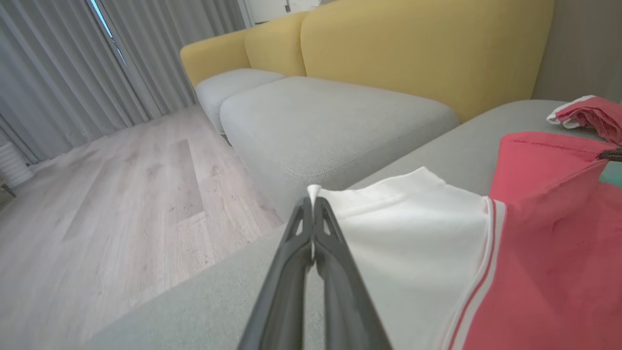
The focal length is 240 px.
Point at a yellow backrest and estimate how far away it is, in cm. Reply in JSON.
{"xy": [452, 51], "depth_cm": 66.7}
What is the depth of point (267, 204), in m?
1.039
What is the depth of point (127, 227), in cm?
112.6
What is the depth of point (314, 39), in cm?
126.6
